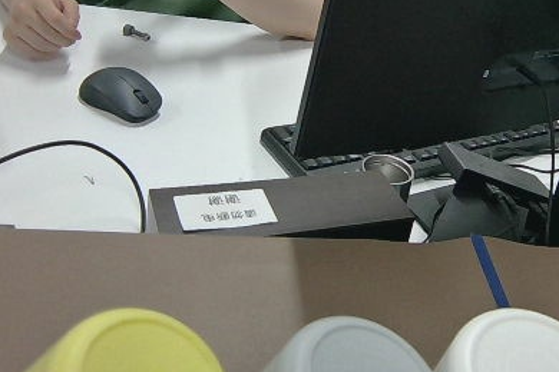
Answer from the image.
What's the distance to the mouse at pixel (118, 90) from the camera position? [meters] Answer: 0.795 meters
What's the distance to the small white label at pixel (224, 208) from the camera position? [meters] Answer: 0.573 meters
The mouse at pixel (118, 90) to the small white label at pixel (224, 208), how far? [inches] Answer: 11.9 inches
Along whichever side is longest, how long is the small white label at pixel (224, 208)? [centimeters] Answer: 7.8 centimeters
